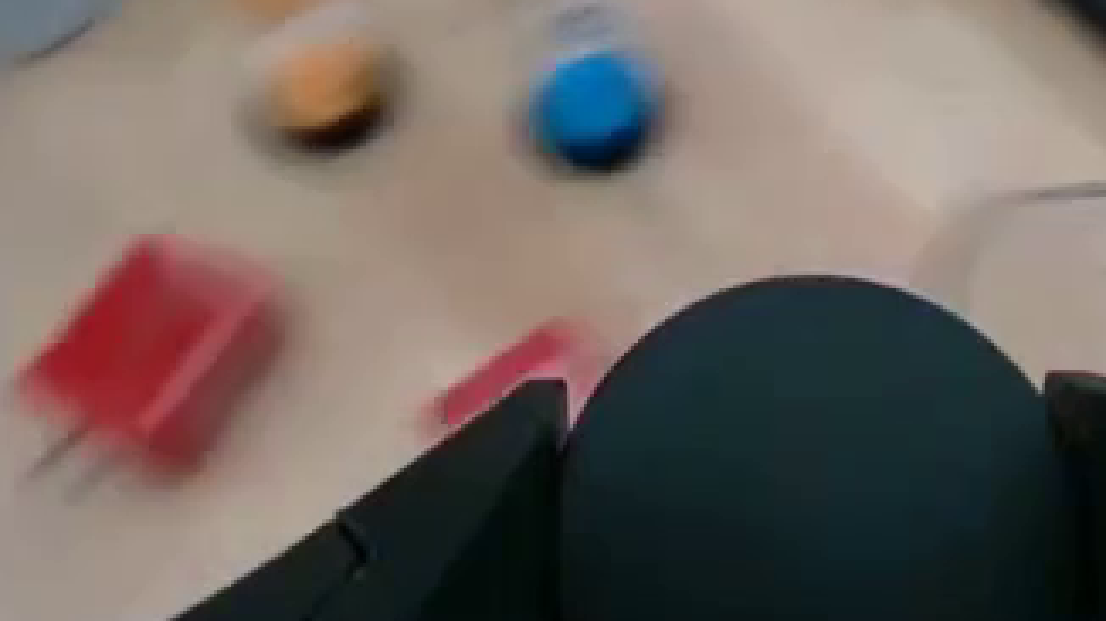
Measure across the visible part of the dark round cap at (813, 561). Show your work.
Physical size: about 4.3 cm
Endpoints: (559, 588), (1075, 534)
Apparent size = sqrt((1075 - 559)^2 + (588 - 534)^2) = 519 px
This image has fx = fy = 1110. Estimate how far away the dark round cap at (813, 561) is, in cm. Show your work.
Depth = focal length * physical size / apparent size = 1110 * 4.3 / 519 = 9.2 cm
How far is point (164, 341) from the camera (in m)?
0.298
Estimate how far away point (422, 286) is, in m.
0.337
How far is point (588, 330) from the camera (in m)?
0.330
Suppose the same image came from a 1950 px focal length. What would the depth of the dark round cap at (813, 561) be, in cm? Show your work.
Depth = focal length * physical size / apparent size = 1950 * 4.3 / 519 = 16.2 cm
